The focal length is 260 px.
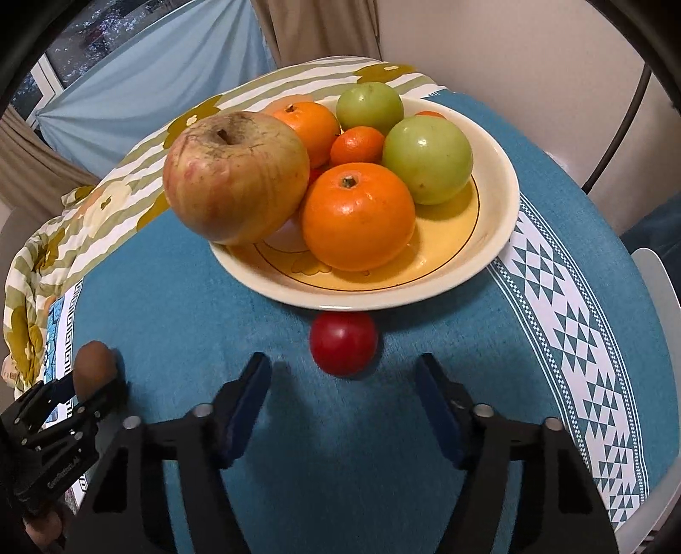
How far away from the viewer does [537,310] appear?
12.0 centimetres

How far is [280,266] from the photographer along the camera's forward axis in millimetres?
148

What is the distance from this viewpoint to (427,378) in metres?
0.095

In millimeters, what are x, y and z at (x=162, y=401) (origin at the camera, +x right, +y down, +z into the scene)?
(-120, 73, 133)

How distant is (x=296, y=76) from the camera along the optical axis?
0.695 meters

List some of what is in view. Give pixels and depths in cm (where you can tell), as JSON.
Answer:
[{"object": "bowl", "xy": [490, 251], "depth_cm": 10.3}, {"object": "plain cream wall", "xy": [510, 47]}, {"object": "pale blue curtain", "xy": [149, 80]}, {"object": "tomato", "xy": [343, 344], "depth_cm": 10.8}, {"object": "dark window", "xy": [80, 42]}]

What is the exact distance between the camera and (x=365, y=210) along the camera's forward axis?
0.107 m

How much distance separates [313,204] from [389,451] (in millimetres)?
121

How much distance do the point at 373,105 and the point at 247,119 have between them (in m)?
0.100

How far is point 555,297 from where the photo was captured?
0.392 feet

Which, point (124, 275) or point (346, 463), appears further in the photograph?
point (124, 275)

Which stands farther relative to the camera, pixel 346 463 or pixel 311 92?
pixel 311 92

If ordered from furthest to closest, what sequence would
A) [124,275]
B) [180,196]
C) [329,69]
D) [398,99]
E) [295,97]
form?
[329,69], [295,97], [124,275], [398,99], [180,196]

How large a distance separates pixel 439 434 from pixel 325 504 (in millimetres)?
73

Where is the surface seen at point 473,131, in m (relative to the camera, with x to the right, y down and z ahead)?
(0.096, -0.117, 0.145)

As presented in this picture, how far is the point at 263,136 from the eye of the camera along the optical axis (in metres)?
0.095

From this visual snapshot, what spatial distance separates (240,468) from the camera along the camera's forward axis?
0.364 feet

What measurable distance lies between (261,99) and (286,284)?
2.820 ft
